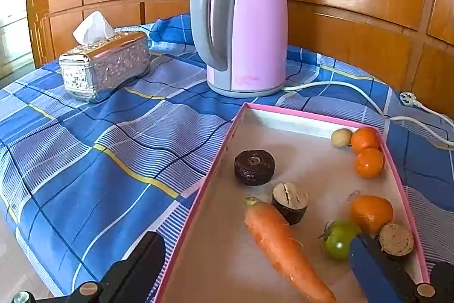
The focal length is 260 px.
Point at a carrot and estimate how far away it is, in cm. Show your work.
Location: (269, 229)
Edge pixels: (271, 263), (299, 245)
Apparent size = sqrt((299 - 271)^2 + (263 - 245)^2) = 33 px
Physical size ≈ 2.4 cm
Depth = focal length * physical size / apparent size = 260 * 2.4 / 33 = 18.9 cm
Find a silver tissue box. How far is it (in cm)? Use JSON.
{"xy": [96, 69], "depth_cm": 38.6}
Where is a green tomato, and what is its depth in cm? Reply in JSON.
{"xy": [340, 233], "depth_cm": 19.2}
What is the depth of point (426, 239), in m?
0.226
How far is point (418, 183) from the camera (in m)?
0.299
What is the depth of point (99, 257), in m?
0.185
